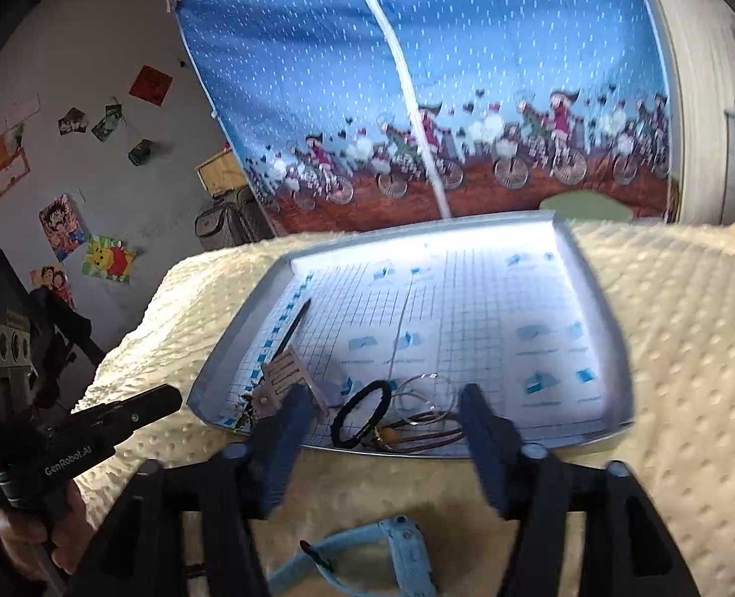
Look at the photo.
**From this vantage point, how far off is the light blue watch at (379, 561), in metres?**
0.131

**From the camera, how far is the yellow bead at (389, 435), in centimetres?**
19.4

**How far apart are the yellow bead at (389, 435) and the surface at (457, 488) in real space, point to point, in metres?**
0.059

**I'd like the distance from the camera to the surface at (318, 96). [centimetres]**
79.8

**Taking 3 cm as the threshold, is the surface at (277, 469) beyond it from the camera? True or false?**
true

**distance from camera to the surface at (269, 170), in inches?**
42.4

